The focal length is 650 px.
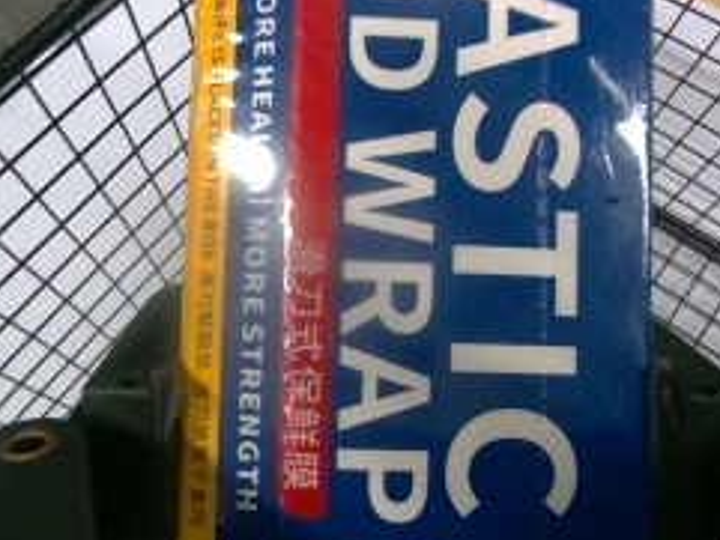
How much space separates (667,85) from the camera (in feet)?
0.979

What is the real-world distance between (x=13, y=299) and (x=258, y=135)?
0.230 meters

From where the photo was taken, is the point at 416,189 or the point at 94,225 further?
the point at 94,225

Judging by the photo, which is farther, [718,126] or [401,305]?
[718,126]

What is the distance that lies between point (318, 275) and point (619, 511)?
36mm

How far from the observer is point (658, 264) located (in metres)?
0.271

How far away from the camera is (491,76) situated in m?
0.066

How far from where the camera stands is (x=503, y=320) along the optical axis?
6.4 cm

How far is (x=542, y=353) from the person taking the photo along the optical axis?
0.064 m

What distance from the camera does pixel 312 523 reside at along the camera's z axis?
6.2 centimetres

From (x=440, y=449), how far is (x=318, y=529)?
0.014 metres

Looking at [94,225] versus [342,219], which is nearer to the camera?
[342,219]

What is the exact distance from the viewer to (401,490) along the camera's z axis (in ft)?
0.204

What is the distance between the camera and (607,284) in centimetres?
6.4

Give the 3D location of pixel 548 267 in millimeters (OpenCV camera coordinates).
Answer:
(18, 0, 64)

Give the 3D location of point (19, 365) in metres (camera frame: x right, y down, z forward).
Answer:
(-0.132, 0.037, 0.242)

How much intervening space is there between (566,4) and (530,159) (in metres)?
0.016

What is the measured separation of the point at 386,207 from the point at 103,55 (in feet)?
0.918

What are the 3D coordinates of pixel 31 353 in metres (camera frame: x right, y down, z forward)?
(-0.129, 0.033, 0.244)

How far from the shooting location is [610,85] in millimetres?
66
